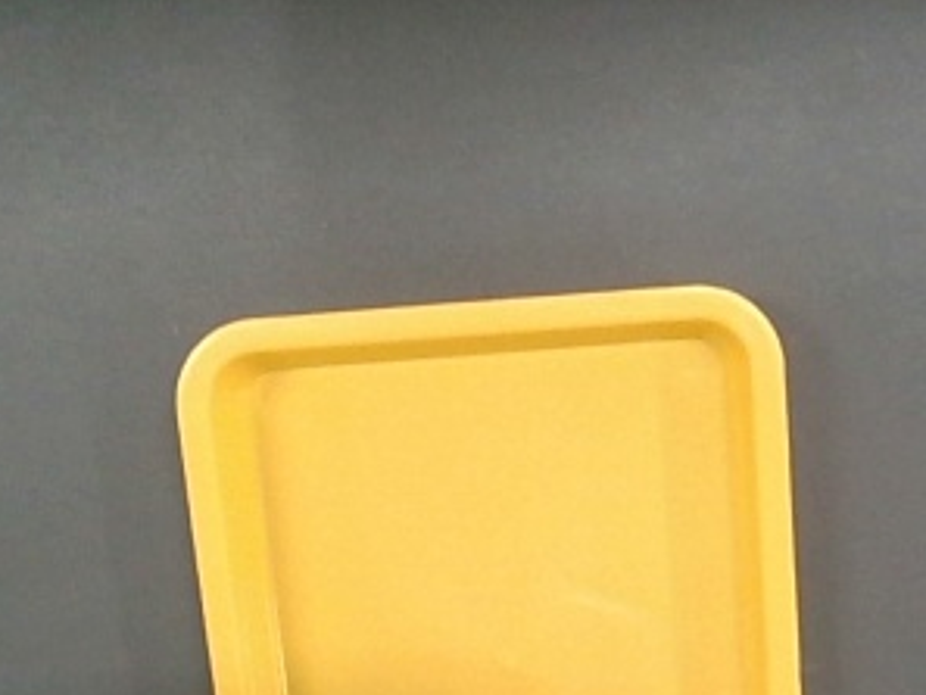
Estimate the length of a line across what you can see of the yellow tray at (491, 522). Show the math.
Real size ≈ 26.2 cm
Edge pixels: (217, 678), (796, 635)
Size in pixels = √((796 − 217)² + (678 − 635)²) = 581 px
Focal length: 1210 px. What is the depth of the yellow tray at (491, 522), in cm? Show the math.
Depth = focal length × real size / size in pixels = 1210 × 26.2 / 581 = 54.6 cm
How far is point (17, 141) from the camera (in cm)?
54.1
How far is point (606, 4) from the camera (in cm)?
52.5
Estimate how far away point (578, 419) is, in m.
0.55
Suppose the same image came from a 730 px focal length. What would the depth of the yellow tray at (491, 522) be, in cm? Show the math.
Depth = focal length × real size / size in pixels = 730 × 26.2 / 581 = 32.9 cm
